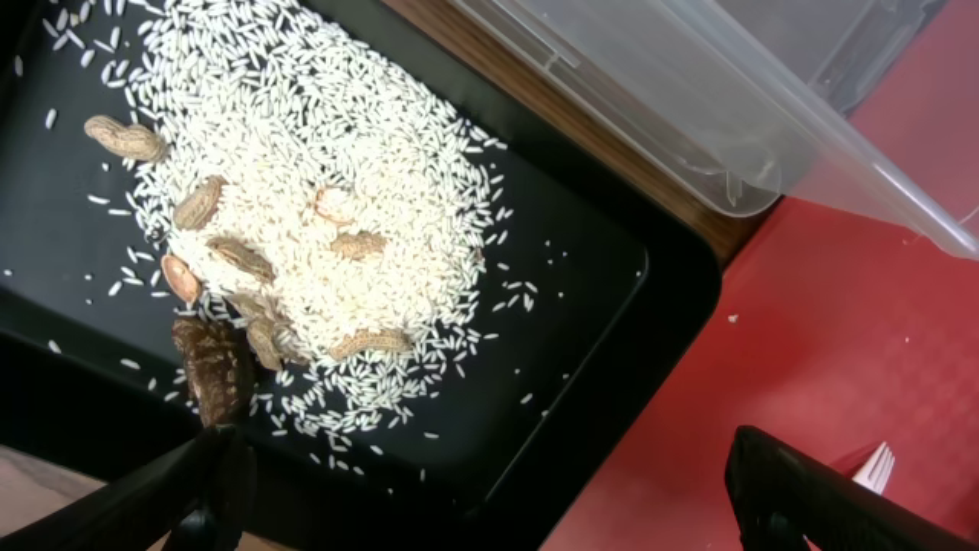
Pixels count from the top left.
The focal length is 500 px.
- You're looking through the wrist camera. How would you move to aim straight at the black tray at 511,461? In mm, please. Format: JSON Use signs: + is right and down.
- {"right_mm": 11, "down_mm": 116}
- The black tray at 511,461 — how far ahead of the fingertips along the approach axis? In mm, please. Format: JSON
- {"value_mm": 108}
